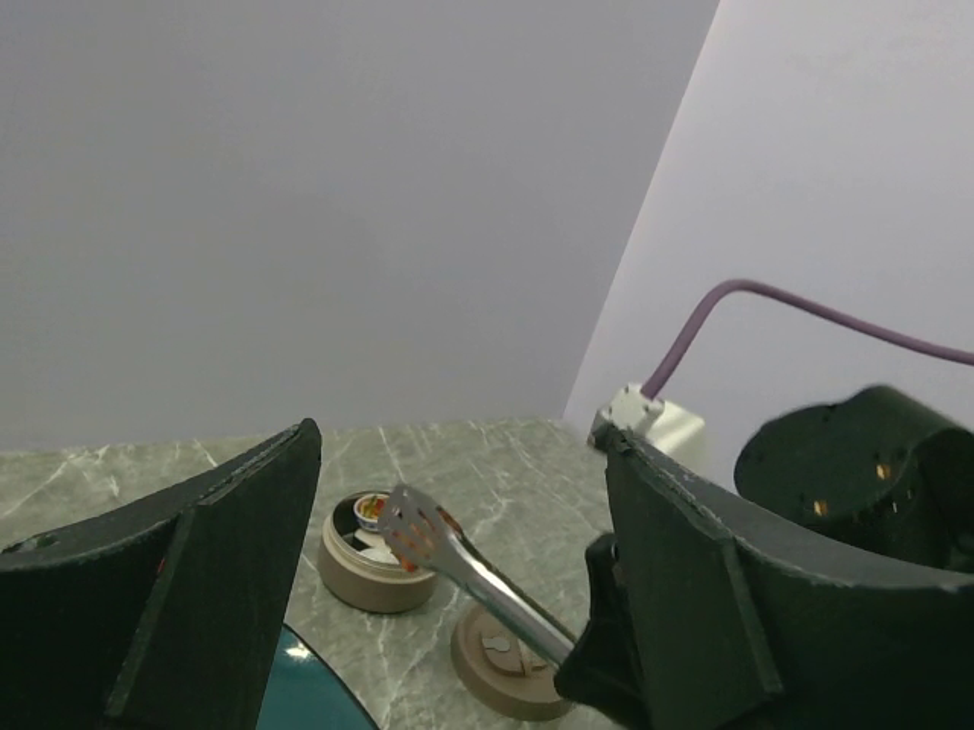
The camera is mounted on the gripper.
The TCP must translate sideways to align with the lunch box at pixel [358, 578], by 10.1 centimetres to the left.
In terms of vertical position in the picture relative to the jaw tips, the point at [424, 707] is further down.
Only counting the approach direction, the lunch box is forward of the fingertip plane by 9.7 centimetres.
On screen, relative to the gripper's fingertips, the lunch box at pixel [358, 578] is lower.
